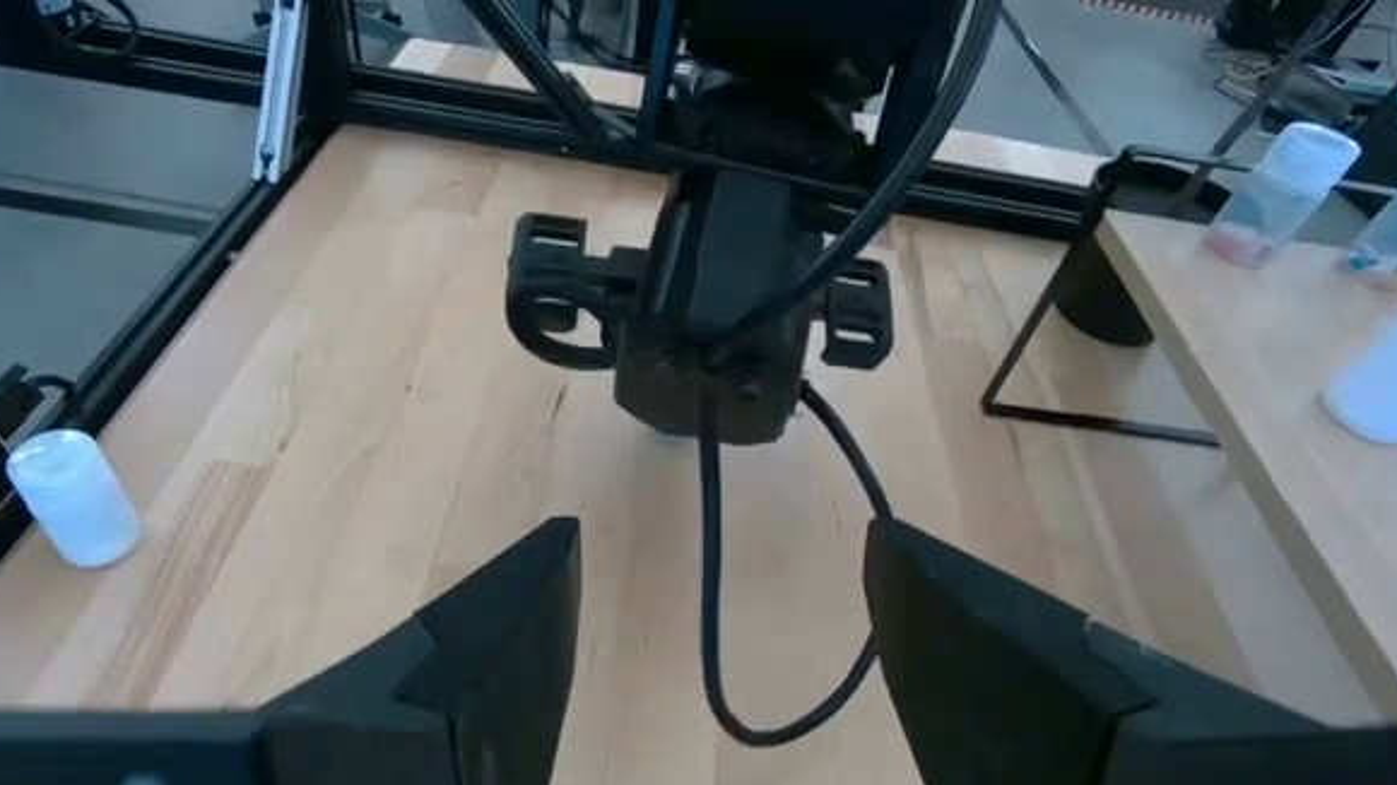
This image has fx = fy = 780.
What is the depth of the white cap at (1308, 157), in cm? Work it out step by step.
Physical span ~ 3.3 cm
Edge pixels: (1277, 136), (1338, 179)
Span in pixels = sqrt((1338 - 1277)**2 + (179 - 136)**2) = 75 px
Distance from the camera = focal length * physical span / span in pixels = 780 * 3.3 / 75 = 34.3 cm
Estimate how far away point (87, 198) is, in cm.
188.5
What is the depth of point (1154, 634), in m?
0.411
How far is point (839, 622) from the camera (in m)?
0.391
